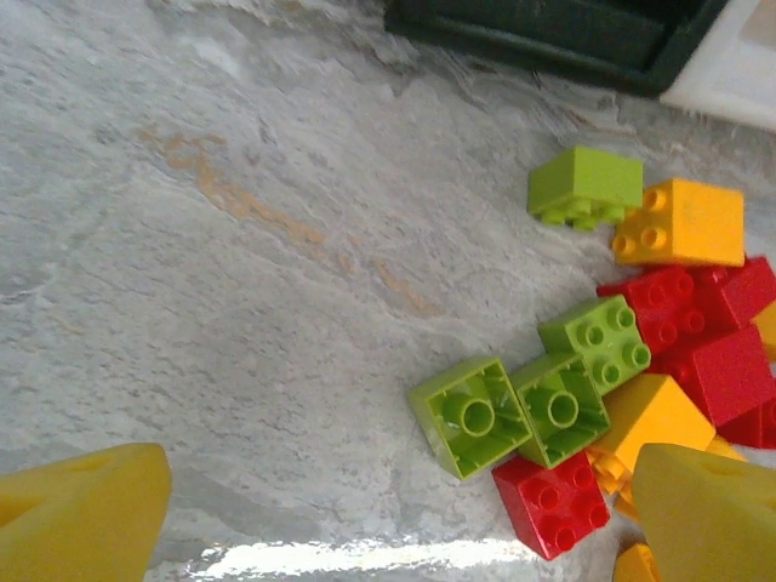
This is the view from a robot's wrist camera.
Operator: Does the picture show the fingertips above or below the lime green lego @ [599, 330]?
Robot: The fingertips appear below the lime green lego @ [599, 330] in the picture.
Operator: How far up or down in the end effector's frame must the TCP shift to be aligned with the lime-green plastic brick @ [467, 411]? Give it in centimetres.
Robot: Move 4.3 cm down.
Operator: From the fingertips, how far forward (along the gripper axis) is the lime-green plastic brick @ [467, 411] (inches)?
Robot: Estimated 2.8 in.
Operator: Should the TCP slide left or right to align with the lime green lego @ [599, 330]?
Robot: Right, as far as I can tell.
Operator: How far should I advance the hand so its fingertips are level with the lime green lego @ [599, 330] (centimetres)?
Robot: 9.0 cm more.
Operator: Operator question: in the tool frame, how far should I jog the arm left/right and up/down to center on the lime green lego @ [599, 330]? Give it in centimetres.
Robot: Move the gripper 7.7 cm to the right and 2.0 cm down.
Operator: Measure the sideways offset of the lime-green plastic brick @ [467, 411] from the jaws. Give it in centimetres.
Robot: Looks like 2.5 cm to the right.
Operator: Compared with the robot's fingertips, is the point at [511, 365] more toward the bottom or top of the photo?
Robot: The point at [511, 365] is nearer the top of the photo than the robot's fingertips.
